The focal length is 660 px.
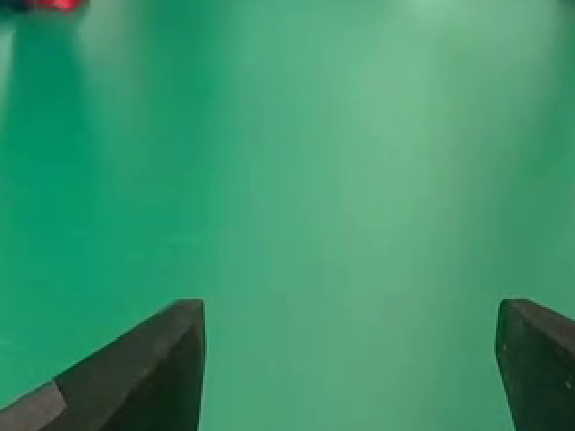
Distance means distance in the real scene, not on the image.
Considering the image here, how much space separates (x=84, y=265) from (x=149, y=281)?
0.029 meters

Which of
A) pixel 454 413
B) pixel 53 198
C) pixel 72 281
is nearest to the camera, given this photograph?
pixel 454 413

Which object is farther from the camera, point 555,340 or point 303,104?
point 303,104

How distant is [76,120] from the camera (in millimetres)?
344

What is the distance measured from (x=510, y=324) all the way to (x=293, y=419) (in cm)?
13.6

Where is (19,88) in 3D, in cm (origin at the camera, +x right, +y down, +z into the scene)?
(-14.9, -7.1, 36.6)

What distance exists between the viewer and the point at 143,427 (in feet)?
0.248

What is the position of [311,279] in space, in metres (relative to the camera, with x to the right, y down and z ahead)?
(0.010, 0.026, 0.267)

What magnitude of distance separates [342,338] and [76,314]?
102 millimetres

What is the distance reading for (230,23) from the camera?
1.380 ft

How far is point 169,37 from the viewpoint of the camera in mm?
407

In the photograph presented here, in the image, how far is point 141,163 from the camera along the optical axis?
0.319 metres

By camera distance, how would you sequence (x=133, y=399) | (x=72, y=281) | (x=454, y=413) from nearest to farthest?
(x=133, y=399), (x=454, y=413), (x=72, y=281)

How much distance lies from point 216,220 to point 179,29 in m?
0.177

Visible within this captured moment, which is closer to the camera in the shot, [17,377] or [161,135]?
[17,377]

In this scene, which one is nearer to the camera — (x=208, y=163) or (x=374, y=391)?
(x=374, y=391)

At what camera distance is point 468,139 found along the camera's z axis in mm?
336

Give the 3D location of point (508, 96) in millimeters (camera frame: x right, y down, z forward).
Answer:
(123, -66, 364)

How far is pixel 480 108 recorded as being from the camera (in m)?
0.356

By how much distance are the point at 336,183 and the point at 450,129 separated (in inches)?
2.98

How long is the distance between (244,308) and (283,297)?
16 mm

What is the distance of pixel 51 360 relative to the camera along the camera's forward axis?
23.8cm

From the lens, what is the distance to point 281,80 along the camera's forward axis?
1.226ft
